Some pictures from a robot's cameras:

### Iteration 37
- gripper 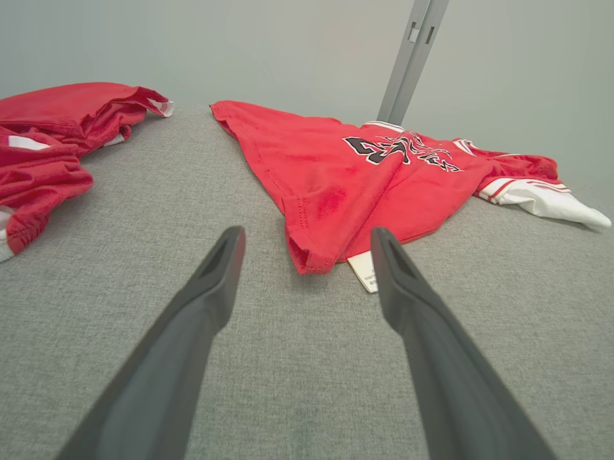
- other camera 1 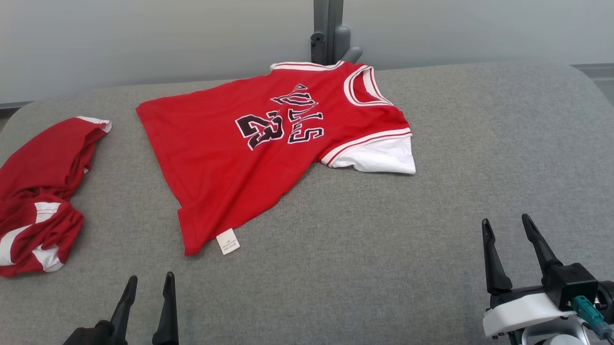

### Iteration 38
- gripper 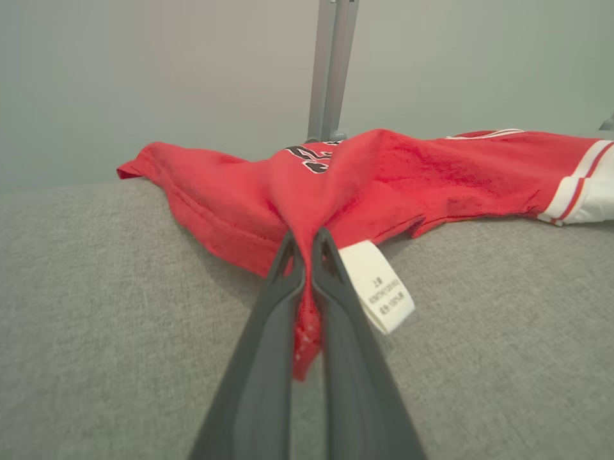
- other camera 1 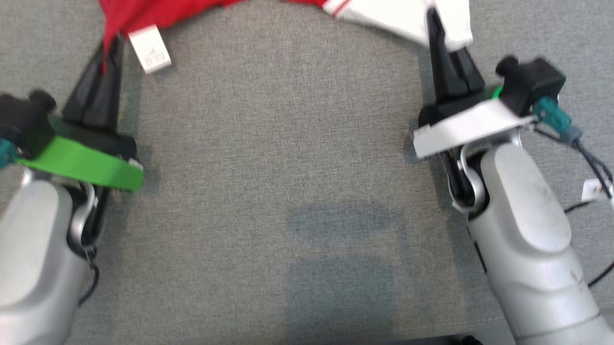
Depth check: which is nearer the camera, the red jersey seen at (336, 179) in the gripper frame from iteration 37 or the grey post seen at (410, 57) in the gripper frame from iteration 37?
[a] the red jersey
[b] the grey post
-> [a]
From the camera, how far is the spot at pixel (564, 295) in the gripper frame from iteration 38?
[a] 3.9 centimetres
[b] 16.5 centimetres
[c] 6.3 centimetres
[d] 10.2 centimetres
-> [b]
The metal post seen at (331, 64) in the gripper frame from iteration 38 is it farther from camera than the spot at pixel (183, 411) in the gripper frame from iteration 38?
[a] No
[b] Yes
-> [b]
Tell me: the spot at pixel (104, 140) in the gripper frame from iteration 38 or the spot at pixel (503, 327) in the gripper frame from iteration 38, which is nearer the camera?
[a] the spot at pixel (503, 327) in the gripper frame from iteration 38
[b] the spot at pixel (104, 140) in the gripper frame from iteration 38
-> [a]
